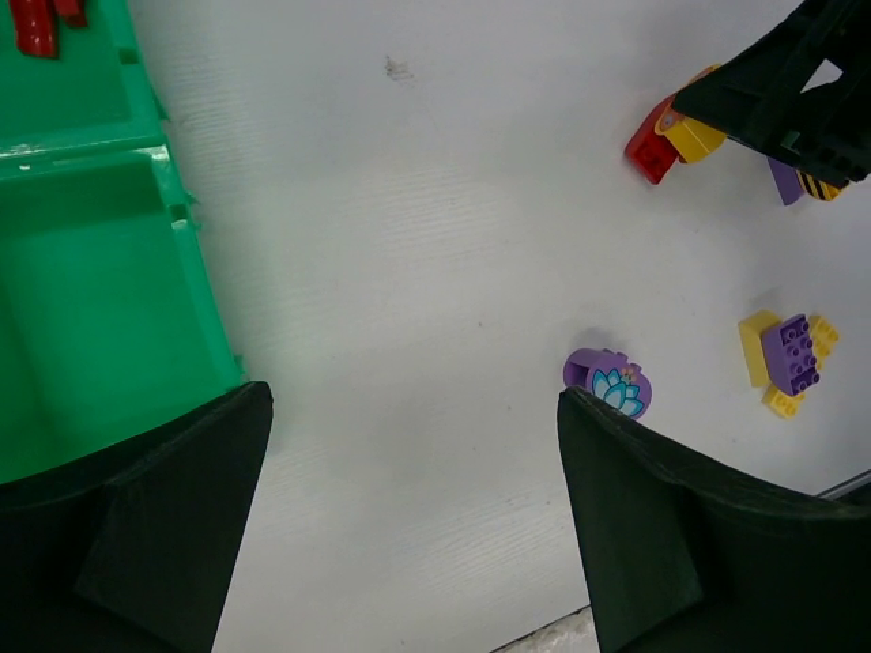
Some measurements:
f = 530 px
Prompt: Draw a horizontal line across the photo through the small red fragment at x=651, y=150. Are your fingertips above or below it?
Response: below

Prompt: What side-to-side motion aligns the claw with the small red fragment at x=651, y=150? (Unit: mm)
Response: right by 163

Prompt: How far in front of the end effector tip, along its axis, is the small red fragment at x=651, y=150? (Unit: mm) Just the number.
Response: 263

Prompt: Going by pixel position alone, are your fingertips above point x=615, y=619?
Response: yes

